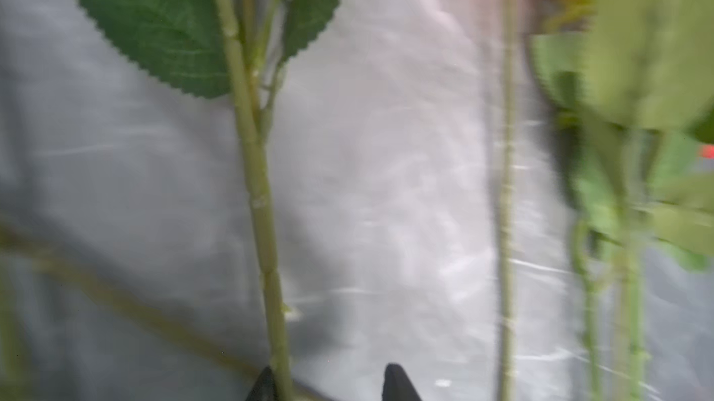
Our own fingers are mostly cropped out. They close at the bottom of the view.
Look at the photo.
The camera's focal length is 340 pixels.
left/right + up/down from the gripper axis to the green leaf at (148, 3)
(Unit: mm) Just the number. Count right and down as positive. (-48, -90)
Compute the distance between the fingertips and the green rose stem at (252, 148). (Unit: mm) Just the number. 69
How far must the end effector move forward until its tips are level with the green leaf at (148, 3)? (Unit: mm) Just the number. 40
